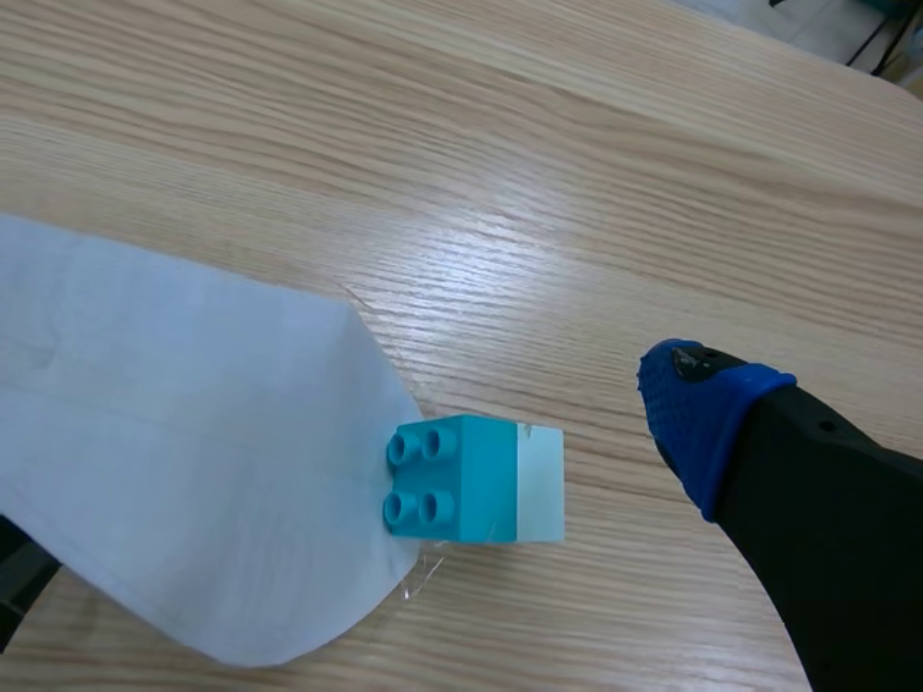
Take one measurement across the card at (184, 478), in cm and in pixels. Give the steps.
Physical size ≈ 10.1 cm
Endpoints: (148, 622), (237, 276)
Size in the image = √((237 − 148)² + (622 − 276)²) = 357 px
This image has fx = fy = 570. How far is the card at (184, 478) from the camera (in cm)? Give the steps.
Depth = focal length × physical size / size in the image = 570 × 10.1 / 357 = 16.1 cm
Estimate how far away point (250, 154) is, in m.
0.202
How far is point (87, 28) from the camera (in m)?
0.199
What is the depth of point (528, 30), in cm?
25.6
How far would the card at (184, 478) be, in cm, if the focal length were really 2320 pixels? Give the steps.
Depth = focal length × physical size / size in the image = 2320 × 10.1 / 357 = 65.6 cm
